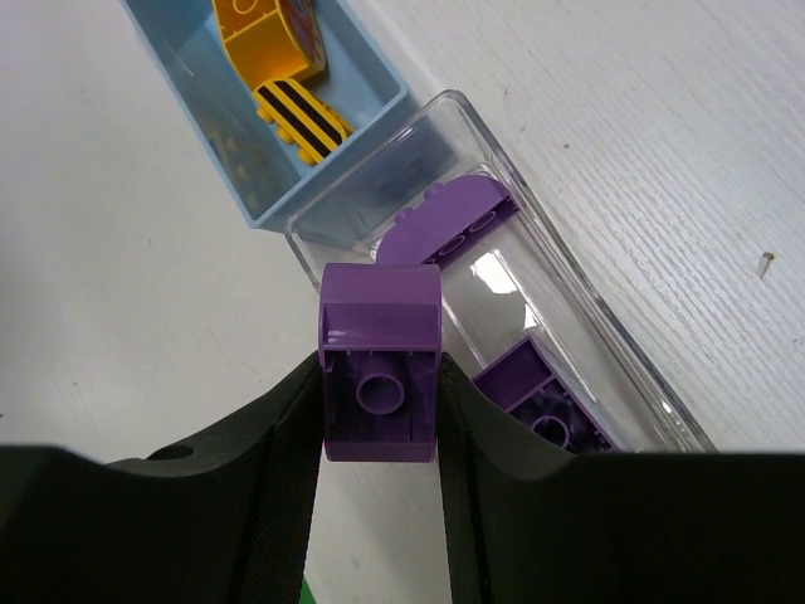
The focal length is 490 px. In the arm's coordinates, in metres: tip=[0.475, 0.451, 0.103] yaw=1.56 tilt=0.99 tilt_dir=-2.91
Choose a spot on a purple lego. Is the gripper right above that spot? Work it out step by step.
Purple lego: pixel (379, 311)
Where the gripper would land: (382, 364)
Gap right in the image ≈ 0.009 m
Gap up in the image ≈ 0.015 m
Image right, in the arm's axes = (cos(yaw), sin(yaw)) = (cos(1.56), sin(1.56)) = (0.011, 1.000)
Image up, in the arm's axes = (-sin(yaw), cos(yaw)) = (-1.000, 0.011)
Move = gap right × image right + gap up × image up = 0.009 × (0.011, 1.000) + 0.015 × (-1.000, 0.011) = (-0.015, 0.009) m
New position = tip + move = (0.475, 0.451) + (-0.015, 0.009) = (0.460, 0.460) m
Distance to move = √((-0.015)² + 0.009²) = 0.017 m
Lined up (within 0.02 m)? 0.017 < 0.02, so yes
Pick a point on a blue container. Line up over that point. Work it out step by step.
Blue container: pixel (264, 170)
Where the gripper would land: (382, 364)
Gap right in the image ≈ -0.076 m
Gap up in the image ≈ 0.083 m
Image right, in the arm's axes = (cos(yaw), sin(yaw)) = (cos(1.56), sin(1.56)) = (0.011, 1.000)
Image up, in the arm's axes = (-sin(yaw), cos(yaw)) = (-1.000, 0.011)
Move = gap right × image right + gap up × image up = -0.076 × (0.011, 1.000) + 0.083 × (-1.000, 0.011) = (-0.084, -0.075) m
New position = tip + move = (0.475, 0.451) + (-0.084, -0.075) = (0.391, 0.376) m
Distance to move = √((-0.084)² + (-0.075)²) = 0.113 m
Lined up before the move (within 0.02 m)? 0.113 ≥ 0.02, so no
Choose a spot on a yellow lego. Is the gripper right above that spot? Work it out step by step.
Yellow lego: pixel (311, 125)
Where the gripper would land: (382, 364)
Gap right in the image ≈ -0.051 m
Gap up in the image ≈ 0.100 m
Image right, in the arm's axes = (cos(yaw), sin(yaw)) = (cos(1.56), sin(1.56)) = (0.011, 1.000)
Image up, in the arm's axes = (-sin(yaw), cos(yaw)) = (-1.000, 0.011)
Move = gap right × image right + gap up × image up = -0.051 × (0.011, 1.000) + 0.100 × (-1.000, 0.011) = (-0.101, -0.050) m
New position = tip + move = (0.475, 0.451) + (-0.101, -0.050) = (0.374, 0.401) m
Distance to move = √((-0.101)² + (-0.050)²) = 0.113 m
Lined up (within 0.02 m)? 0.113 ≥ 0.02, so no
